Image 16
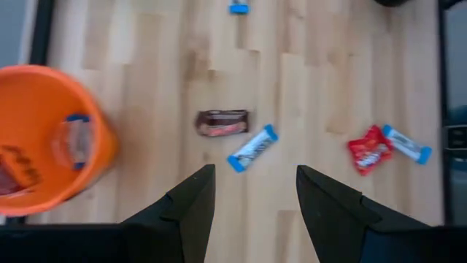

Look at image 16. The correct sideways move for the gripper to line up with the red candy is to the right.
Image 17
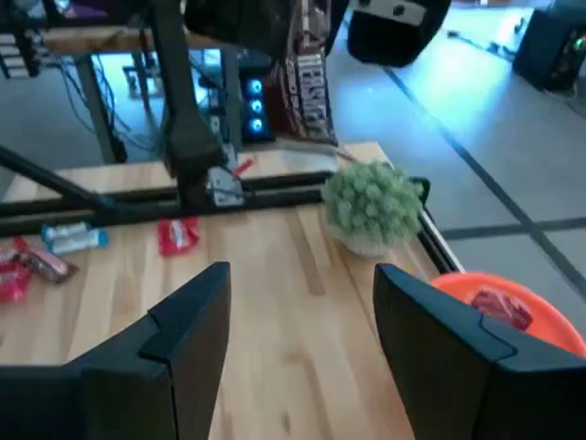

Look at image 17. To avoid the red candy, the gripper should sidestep left.
